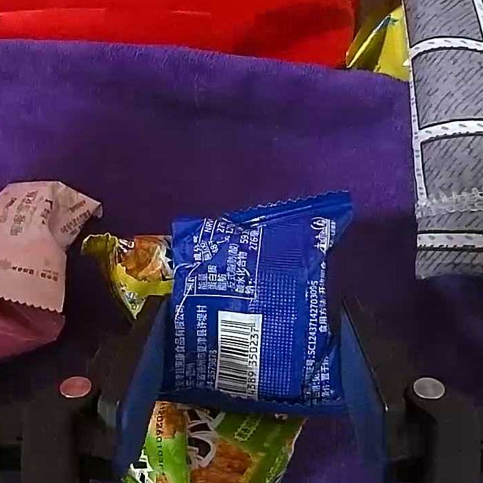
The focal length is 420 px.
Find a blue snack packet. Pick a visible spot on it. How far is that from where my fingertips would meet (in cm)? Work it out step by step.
Where the fingertips would meet: at (255, 315), depth ≈ 12.9 cm
Blue snack packet: at (249, 294), depth ≈ 11.0 cm
Ahead = object depth - fingertip depth = 11.0 - 12.9 = -1.9 cm
Right of the fingertips ≈ -0.2 cm
Down from the fingertips ≈ -1.1 cm
Distance = sqrt(ahead^2 + right^2 + down^2) = sqrt((-1.9)^2 + (-0.2)^2 + (-1.1)^2) = 2.2 cm
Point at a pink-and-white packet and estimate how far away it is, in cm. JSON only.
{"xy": [9, 254], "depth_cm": 14.2}
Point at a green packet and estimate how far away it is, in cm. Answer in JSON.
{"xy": [237, 454], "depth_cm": 10.4}
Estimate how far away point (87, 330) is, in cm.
16.2
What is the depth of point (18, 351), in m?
0.144
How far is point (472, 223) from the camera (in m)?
0.133
